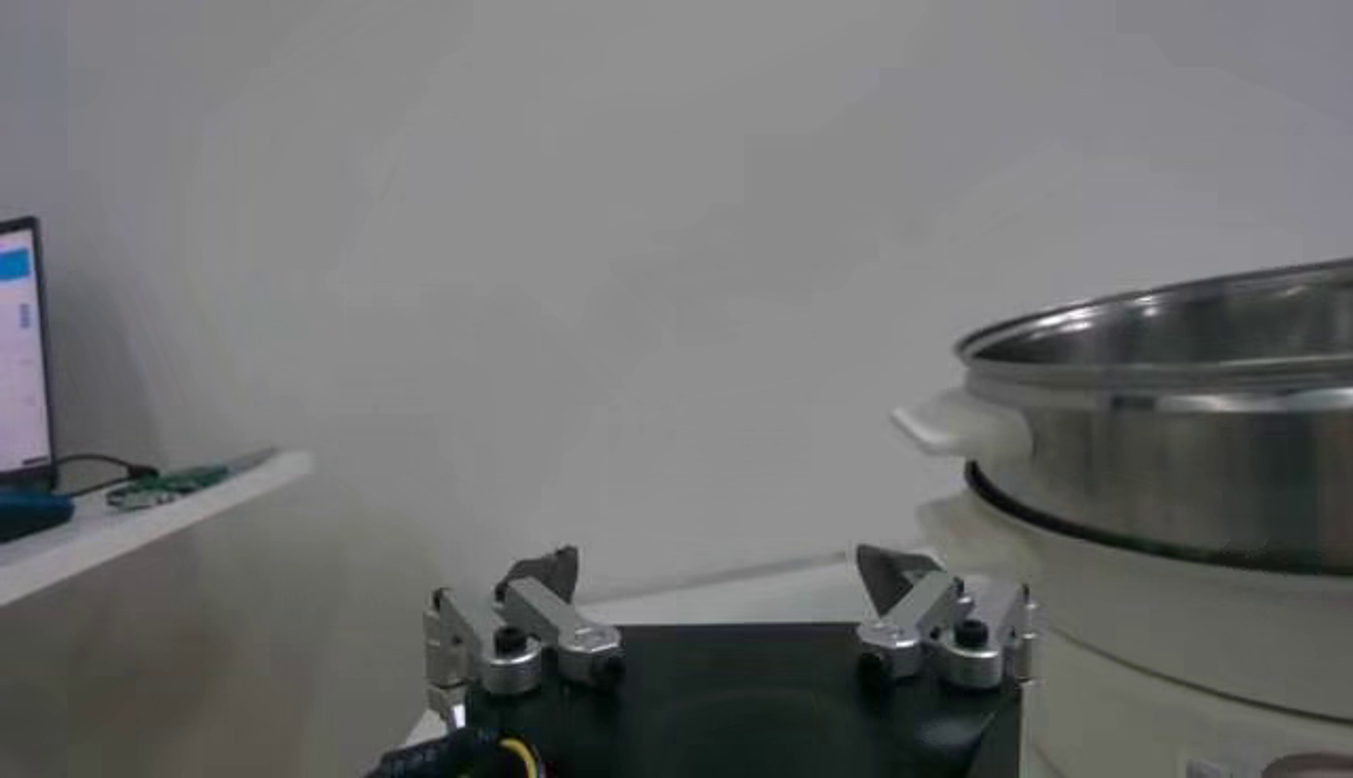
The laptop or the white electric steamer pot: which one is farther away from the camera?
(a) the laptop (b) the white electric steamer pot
(a)
